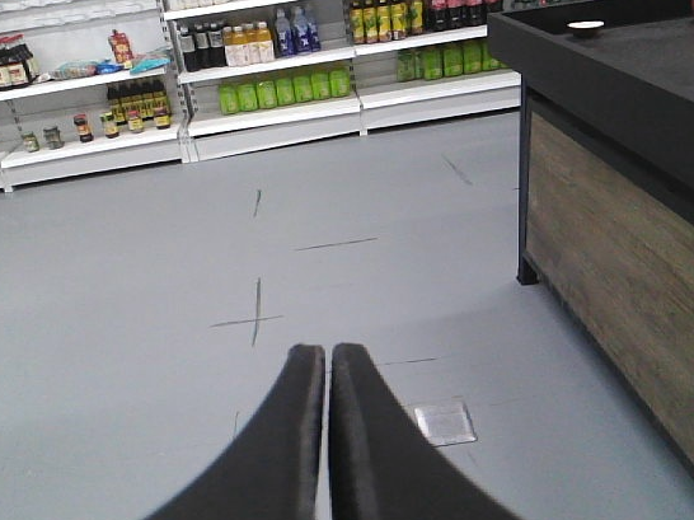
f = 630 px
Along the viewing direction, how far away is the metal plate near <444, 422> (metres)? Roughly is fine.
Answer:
Approx. 1.4 m.
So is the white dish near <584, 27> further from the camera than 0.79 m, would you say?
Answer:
Yes.
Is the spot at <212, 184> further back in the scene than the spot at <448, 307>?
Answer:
Yes.
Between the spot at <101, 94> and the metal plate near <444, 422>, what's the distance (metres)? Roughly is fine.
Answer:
Approx. 2.9 m.
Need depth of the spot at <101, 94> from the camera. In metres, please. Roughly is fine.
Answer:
Approx. 3.4 m.
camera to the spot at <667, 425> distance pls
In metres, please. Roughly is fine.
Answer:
Approx. 1.2 m.
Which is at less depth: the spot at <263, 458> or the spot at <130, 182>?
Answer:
The spot at <263, 458>.
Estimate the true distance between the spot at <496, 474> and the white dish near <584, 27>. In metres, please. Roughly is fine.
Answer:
Approx. 1.0 m.
